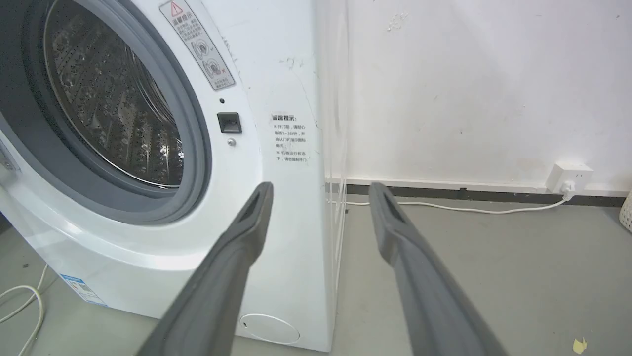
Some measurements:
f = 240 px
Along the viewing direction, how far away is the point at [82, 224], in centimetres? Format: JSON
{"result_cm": 38.5}
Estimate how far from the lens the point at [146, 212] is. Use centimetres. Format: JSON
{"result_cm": 35.5}
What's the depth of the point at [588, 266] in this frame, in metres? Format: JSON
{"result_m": 0.612}
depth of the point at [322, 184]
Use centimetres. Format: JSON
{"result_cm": 26.0}
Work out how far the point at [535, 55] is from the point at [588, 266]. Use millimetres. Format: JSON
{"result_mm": 549}
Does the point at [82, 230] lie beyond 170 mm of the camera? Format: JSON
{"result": true}
